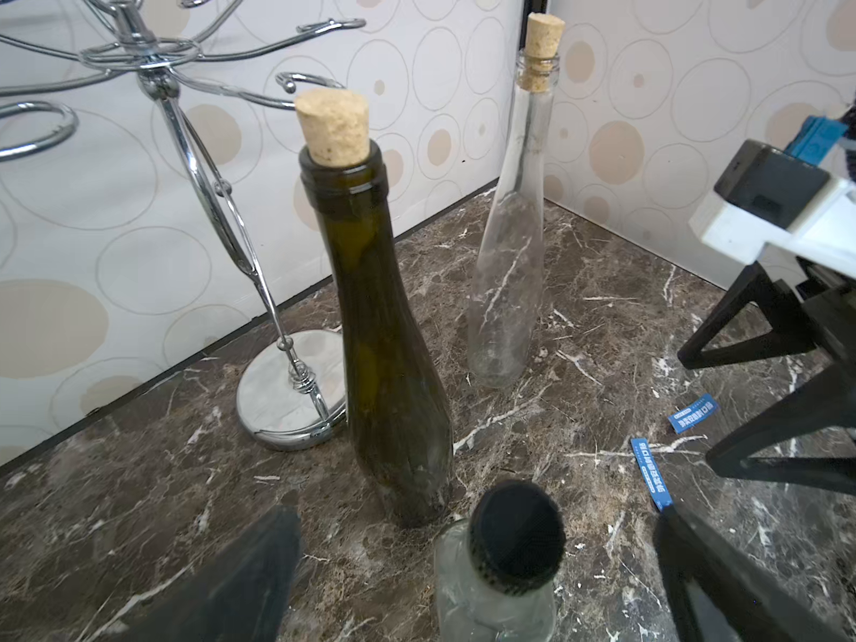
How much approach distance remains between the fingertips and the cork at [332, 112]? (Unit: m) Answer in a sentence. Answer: Measured along the approach axis, the fingertips are short of the cork at [332, 112] by 0.059 meters.
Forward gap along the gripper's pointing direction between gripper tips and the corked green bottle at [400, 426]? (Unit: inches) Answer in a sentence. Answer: Measured along the approach axis, the fingertips are short of the corked green bottle at [400, 426] by 4.1 inches.
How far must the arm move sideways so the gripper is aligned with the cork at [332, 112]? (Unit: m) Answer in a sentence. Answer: Centering the tool tip on the cork at [332, 112] calls for a sideways translation of 0.043 meters to the left.
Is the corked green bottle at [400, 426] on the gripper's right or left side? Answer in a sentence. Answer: Measured against the claw, the corked green bottle at [400, 426] lies left.
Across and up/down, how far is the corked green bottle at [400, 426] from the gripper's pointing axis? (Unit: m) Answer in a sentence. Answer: The sideways and vertical offset from the gripper's axis to the corked green bottle at [400, 426] is 0.046 meters to the left and 0.063 meters down.
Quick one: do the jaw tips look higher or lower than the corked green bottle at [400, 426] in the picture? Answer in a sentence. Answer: The jaw tips are lower in the picture.
